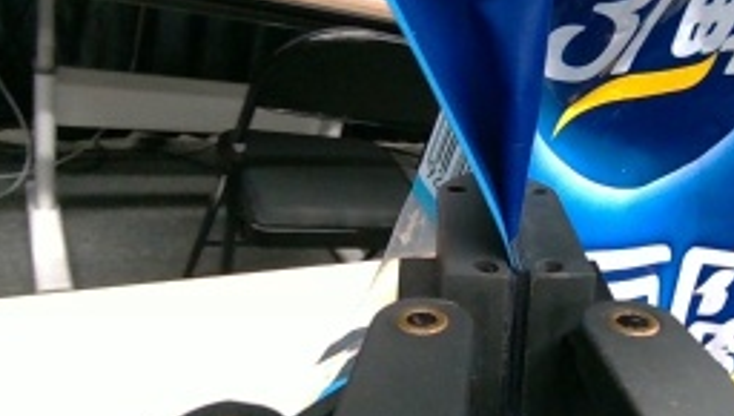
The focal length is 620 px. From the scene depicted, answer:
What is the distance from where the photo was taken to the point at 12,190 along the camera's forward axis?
1.76m

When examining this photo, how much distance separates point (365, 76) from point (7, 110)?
1310mm

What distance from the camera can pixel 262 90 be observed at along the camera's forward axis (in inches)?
39.58

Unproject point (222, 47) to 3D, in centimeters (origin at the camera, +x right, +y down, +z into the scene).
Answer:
(-44.1, -49.9, 203.0)

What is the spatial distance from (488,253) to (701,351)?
0.100 feet

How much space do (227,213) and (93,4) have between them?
1086 mm

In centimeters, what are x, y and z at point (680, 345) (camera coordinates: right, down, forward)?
(3.5, 1.5, 6.5)

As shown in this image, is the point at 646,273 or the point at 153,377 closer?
the point at 646,273

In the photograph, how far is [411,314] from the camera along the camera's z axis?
7.7 cm

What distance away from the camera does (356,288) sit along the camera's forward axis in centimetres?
57.3

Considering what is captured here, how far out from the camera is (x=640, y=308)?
2.85 inches

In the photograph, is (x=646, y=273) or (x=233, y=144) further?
(x=233, y=144)

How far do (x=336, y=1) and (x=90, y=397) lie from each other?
1031 millimetres

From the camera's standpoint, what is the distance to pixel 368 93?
41.33 inches

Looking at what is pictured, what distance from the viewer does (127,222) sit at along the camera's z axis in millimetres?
1765

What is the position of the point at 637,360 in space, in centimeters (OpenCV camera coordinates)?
(2.9, 1.6, 6.3)

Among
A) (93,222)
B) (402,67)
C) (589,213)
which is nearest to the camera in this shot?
(589,213)

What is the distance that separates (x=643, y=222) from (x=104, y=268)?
1588 millimetres

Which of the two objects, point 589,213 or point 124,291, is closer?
point 589,213

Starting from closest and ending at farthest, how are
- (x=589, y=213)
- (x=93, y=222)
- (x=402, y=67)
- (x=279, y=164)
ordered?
(x=589, y=213)
(x=402, y=67)
(x=279, y=164)
(x=93, y=222)

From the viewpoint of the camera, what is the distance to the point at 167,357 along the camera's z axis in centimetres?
44.7

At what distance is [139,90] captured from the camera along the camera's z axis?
1.66m
